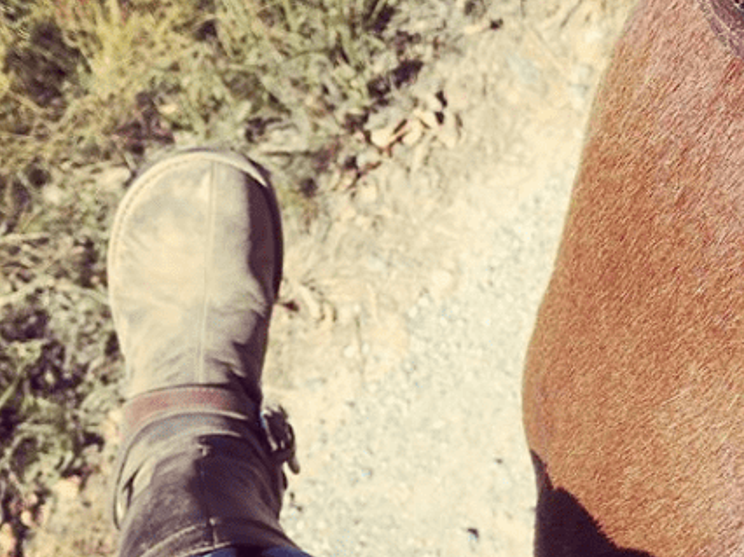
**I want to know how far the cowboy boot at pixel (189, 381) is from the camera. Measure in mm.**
840 mm

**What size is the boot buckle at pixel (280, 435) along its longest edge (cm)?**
4.3 cm

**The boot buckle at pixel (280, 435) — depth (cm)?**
82.7 cm

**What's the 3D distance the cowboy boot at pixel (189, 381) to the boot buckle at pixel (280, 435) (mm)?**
64 mm

